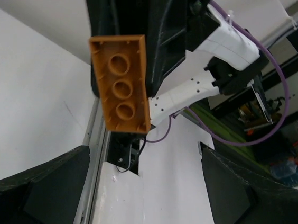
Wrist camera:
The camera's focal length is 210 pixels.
Tell me how wide the orange-brown brick seen at (120, 82) is.
1.2 inches.
How long do you think the orange-brown brick seen at (120, 82) is?
2.5 inches.
So how far away from us is the orange-brown brick seen at (120, 82) in this picture?
5.2 inches.
